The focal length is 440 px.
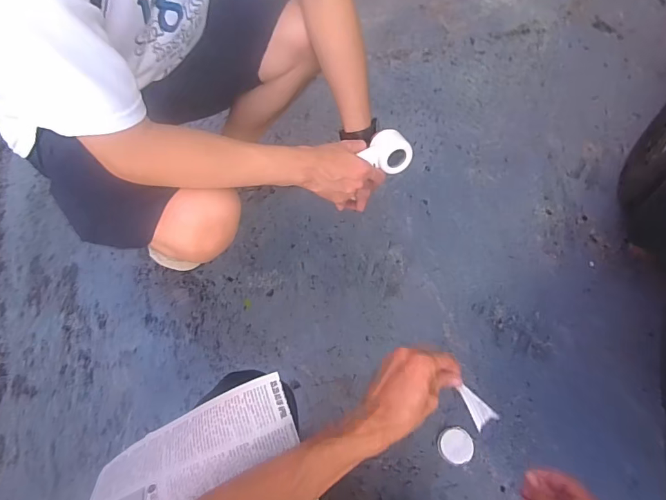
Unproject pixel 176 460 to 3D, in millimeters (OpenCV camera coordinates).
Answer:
(-168, 226, 468)

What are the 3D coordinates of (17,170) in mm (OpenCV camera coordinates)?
(-789, -199, 1091)

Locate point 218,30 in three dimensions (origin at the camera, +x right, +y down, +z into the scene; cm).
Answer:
(-19.1, -36.4, 72.4)

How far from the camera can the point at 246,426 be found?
0.47 meters

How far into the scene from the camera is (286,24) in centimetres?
68.6

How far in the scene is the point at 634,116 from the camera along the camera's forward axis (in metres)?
1.24

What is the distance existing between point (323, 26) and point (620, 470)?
36.69 inches

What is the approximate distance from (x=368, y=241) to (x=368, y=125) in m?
0.36

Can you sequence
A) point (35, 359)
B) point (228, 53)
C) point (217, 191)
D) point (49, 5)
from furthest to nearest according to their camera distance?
1. point (35, 359)
2. point (228, 53)
3. point (217, 191)
4. point (49, 5)

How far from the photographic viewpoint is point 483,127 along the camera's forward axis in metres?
1.22

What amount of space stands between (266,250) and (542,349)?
63.4cm

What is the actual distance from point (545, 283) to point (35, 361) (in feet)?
3.60

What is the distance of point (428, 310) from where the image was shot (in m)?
0.95

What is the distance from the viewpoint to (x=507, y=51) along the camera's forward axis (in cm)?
138.0

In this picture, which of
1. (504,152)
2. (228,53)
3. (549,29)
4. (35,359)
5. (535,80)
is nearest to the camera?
(228,53)

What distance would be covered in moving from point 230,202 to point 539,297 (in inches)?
28.62

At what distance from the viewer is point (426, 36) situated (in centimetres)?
138.8

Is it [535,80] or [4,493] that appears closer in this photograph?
[4,493]

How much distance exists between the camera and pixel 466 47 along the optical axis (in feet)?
4.51

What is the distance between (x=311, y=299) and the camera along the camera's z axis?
95.3cm

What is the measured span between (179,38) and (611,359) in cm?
99.9

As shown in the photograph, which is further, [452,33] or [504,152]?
[452,33]

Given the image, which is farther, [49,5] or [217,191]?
[217,191]
